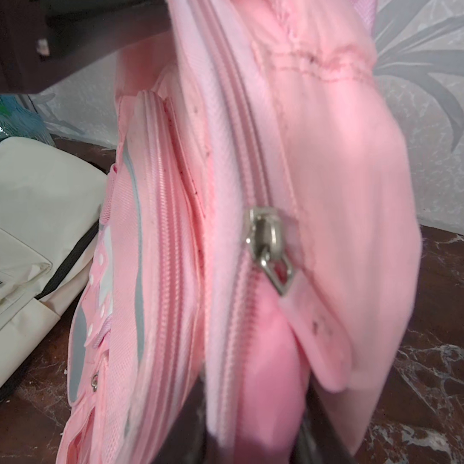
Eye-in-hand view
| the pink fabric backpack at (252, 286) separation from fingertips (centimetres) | 4.3 |
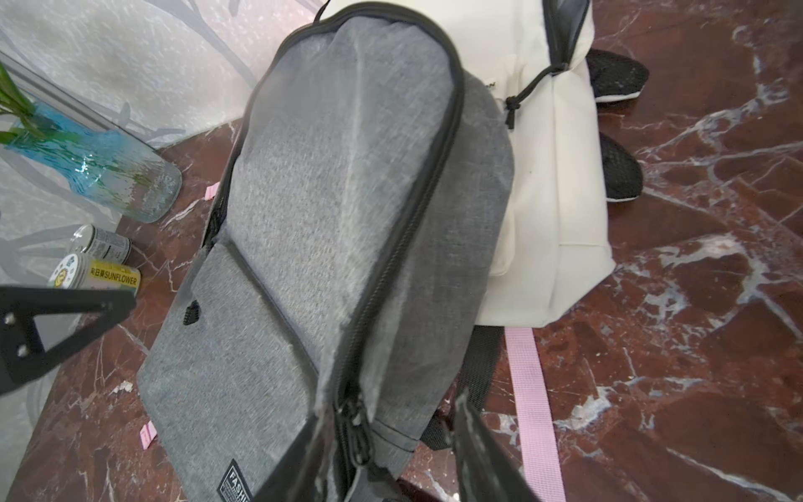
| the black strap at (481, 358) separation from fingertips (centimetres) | 17.6 |
